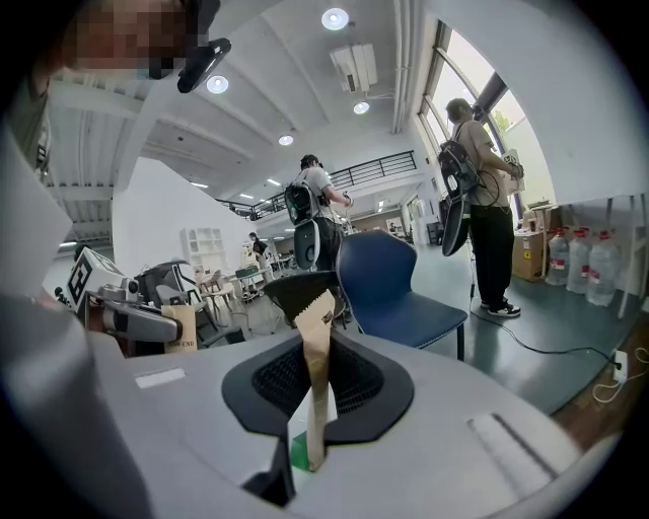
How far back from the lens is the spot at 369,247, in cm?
81.2 cm
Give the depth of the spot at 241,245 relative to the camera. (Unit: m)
4.391 m
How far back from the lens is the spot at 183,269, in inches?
73.9 in
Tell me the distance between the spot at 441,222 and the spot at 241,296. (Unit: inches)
214.7 in
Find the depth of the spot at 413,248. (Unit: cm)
77.8 cm
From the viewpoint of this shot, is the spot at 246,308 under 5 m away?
yes
